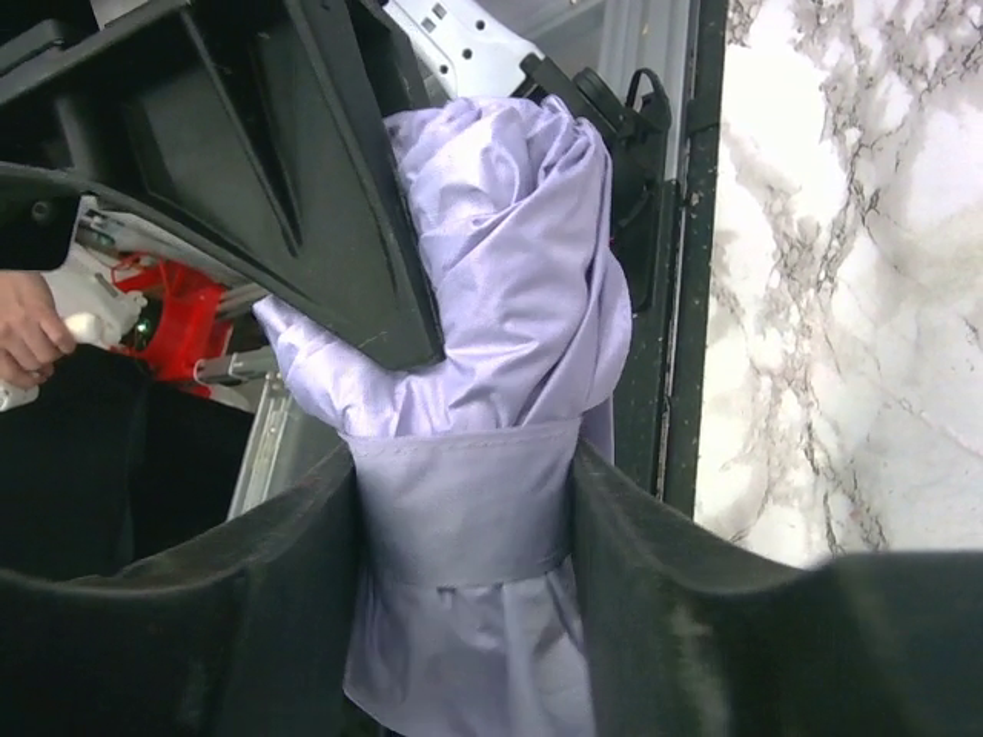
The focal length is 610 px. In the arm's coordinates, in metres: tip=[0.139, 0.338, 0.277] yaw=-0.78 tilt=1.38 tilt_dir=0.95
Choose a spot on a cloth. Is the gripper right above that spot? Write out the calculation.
Cloth: pixel (466, 644)
Going straight down, the gripper lands at: (471, 451)
Offset right in the image ≈ 0.007 m
Offset up in the image ≈ -0.044 m
Image right, in the arm's axes = (cos(yaw), sin(yaw)) = (cos(-0.78), sin(-0.78)) = (0.711, -0.703)
Image up, in the arm's axes = (-sin(yaw), cos(yaw)) = (0.703, 0.711)
Move = offset right × image right + offset up × image up = 0.007 × (0.711, -0.703) + (-0.044) × (0.703, 0.711) = (-0.026, -0.036) m
New position = tip + move = (0.139, 0.338) + (-0.026, -0.036) = (0.113, 0.302) m
Distance to move = √((-0.026)² + (-0.036)²) = 0.044 m
Lined up (within 0.02 m)? 0.044 ≥ 0.02, so no
